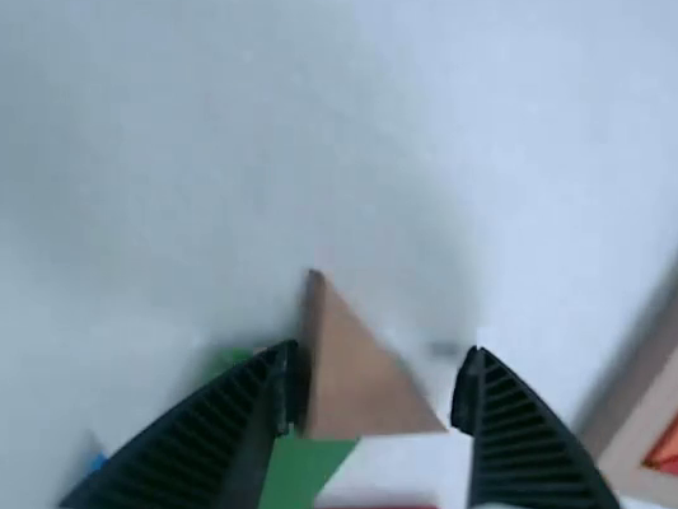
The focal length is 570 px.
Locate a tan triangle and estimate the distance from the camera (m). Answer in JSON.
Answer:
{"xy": [354, 373], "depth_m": 0.125}

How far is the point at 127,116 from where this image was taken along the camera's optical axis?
4.23 inches

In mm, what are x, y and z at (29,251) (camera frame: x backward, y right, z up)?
(-117, -63, 1)

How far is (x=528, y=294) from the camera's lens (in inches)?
4.97

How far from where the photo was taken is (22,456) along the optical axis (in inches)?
5.39

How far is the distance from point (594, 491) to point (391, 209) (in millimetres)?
61

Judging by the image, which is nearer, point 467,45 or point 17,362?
point 467,45

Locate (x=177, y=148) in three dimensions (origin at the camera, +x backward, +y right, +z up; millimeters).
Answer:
(-110, -31, 20)

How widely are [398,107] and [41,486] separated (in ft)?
0.410

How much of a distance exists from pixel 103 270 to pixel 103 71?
0.131 ft

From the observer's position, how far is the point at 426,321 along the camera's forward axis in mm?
128

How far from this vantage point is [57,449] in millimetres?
137

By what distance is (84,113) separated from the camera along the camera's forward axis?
0.350ft

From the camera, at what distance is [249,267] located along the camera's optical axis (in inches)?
4.75

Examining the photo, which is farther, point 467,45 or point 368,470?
point 368,470

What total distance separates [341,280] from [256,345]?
2.5 cm

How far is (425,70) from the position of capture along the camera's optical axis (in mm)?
107

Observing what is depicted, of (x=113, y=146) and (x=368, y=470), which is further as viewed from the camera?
(x=368, y=470)
